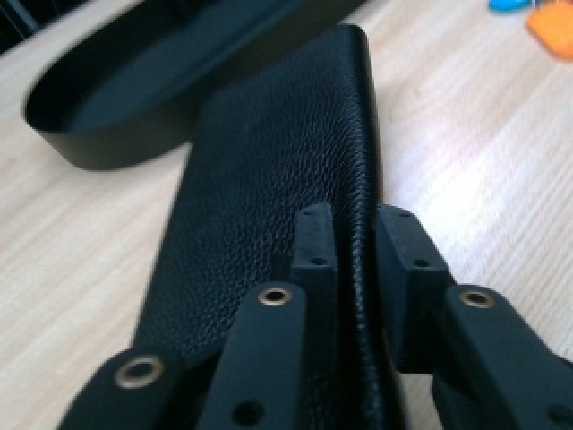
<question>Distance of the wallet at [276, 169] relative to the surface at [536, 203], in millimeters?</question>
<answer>About 99 millimeters apart.</answer>
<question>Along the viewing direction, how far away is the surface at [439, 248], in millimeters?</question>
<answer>Roughly 139 millimeters from the viewpoint.</answer>
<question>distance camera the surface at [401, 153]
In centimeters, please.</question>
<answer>Depth: 17.3 centimeters.</answer>
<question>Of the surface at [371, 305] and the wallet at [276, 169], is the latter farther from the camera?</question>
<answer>yes</answer>
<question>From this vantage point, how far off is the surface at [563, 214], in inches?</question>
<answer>I'd estimate 5.2 inches.</answer>
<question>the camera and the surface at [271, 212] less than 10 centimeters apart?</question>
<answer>no</answer>
